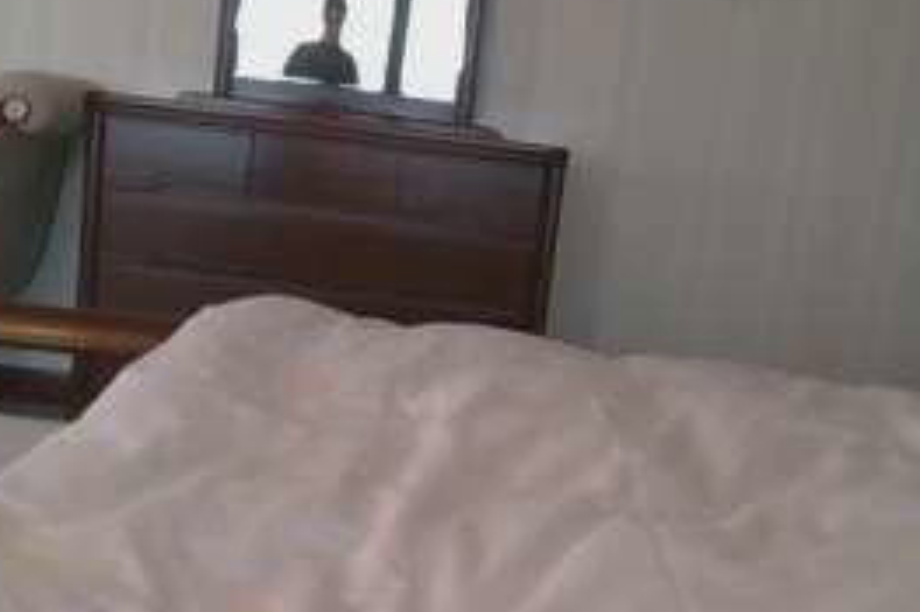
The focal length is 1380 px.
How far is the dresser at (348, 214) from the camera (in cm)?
329.4
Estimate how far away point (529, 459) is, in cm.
118.4
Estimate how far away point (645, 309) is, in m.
3.85
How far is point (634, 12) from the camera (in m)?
3.69
